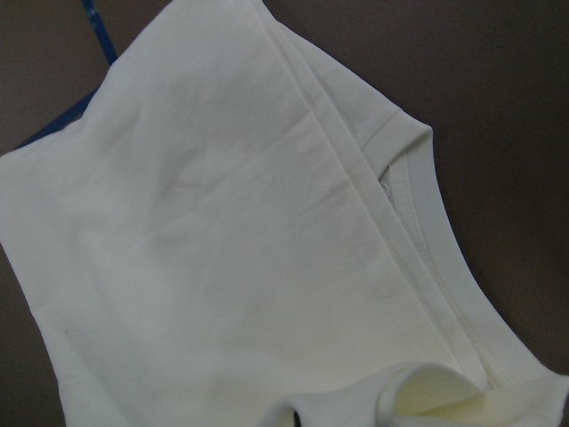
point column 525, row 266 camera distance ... 23.6 cm
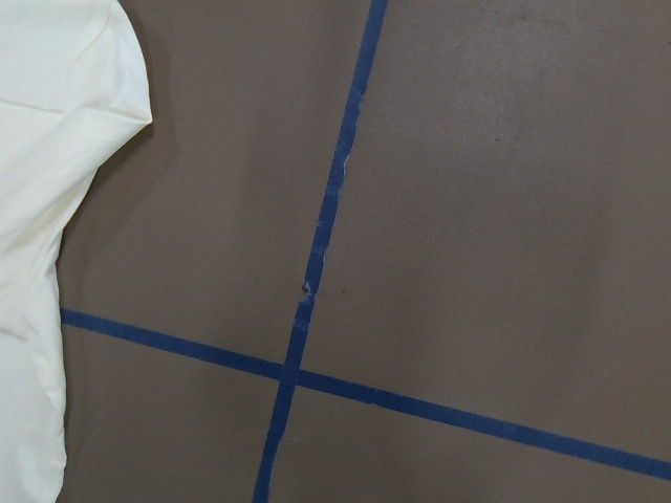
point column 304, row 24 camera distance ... 31.2 cm
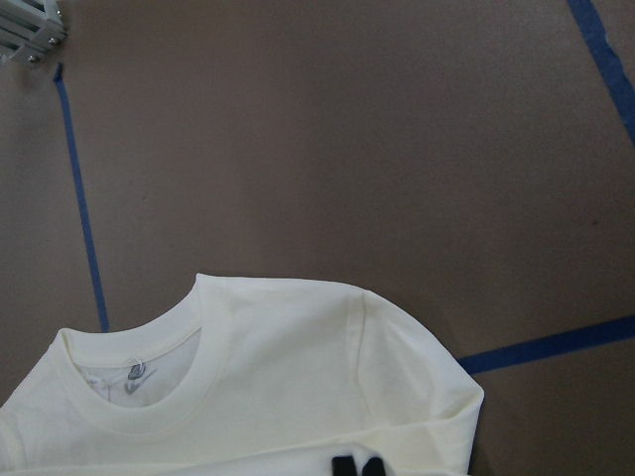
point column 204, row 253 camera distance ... 34.6 cm
